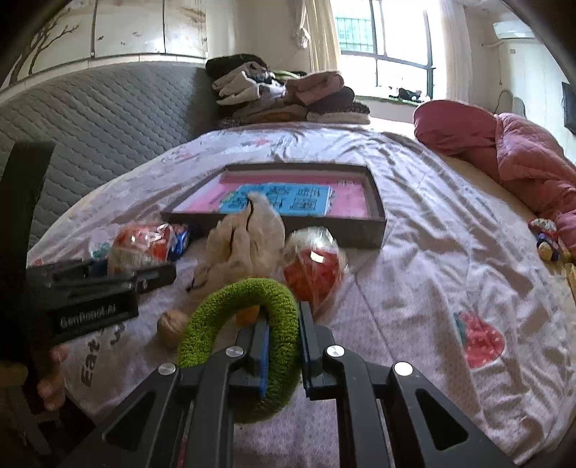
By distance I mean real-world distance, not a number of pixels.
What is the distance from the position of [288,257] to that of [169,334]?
0.113 m

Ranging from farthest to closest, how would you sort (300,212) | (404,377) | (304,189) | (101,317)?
(304,189)
(300,212)
(101,317)
(404,377)

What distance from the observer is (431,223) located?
0.855ft

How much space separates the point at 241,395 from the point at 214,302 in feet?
0.212

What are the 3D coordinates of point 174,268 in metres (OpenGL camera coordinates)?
(-0.091, -0.013, -0.166)

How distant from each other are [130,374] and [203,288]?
10.4 centimetres

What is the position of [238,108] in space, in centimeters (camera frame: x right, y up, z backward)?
(-32.0, 96.4, -123.0)

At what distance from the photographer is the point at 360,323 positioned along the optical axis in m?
0.163

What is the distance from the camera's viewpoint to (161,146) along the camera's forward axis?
87.7cm

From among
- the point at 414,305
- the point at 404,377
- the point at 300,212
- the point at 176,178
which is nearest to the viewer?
the point at 404,377

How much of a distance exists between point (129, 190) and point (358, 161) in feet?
1.976

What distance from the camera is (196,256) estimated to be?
24.4cm

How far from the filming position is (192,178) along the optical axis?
0.467 metres

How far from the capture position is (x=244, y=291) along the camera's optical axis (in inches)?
4.64

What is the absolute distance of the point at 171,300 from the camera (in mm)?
196

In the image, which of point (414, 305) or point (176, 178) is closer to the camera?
point (414, 305)

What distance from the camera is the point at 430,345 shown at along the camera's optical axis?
0.440ft

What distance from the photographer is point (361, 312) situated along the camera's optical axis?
17.0 cm

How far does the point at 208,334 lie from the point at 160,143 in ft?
3.662

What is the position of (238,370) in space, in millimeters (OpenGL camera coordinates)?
(-17, -43, -70)

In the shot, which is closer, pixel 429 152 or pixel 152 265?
pixel 152 265

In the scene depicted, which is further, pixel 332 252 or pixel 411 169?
pixel 411 169

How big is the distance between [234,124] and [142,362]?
1461mm
